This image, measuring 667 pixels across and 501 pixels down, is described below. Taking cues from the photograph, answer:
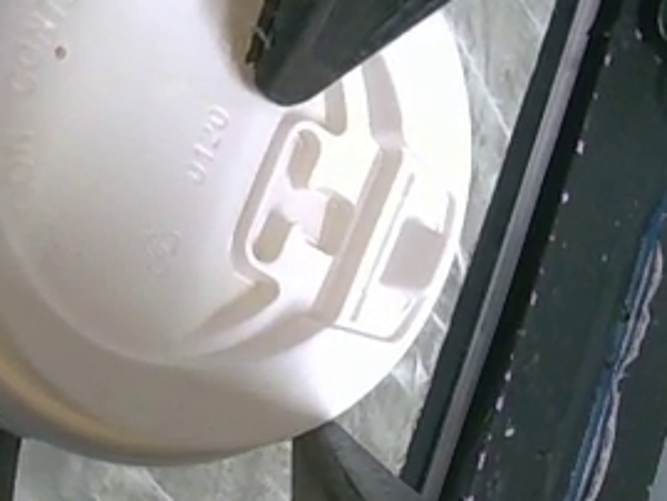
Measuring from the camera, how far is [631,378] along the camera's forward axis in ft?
1.380

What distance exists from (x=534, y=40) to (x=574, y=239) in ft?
0.253

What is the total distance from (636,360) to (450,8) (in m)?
0.175

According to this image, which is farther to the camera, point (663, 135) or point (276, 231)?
point (663, 135)

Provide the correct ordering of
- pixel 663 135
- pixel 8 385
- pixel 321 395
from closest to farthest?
pixel 8 385, pixel 321 395, pixel 663 135

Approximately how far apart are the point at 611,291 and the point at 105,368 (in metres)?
0.324

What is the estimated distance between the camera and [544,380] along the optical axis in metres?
0.385

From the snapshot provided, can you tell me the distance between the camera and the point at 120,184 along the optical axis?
0.116m

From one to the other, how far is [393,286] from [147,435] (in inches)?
1.63

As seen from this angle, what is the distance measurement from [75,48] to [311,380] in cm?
5.4

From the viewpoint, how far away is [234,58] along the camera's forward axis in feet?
0.408

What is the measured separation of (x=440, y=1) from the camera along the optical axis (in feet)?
0.424

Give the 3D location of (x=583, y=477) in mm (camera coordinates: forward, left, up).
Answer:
(404, -100, -92)

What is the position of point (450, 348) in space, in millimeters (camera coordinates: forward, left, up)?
(351, -40, -35)

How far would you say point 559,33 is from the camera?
38.1 centimetres

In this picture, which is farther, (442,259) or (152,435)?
(442,259)

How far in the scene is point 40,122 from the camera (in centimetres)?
11.0

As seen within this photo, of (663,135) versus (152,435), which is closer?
(152,435)

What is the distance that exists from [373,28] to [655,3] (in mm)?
316

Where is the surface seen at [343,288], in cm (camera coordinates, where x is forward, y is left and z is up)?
(13.6, -0.1, -0.5)

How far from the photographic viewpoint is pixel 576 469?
40.2cm

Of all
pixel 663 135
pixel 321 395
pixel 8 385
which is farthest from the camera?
pixel 663 135

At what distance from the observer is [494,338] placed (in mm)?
373
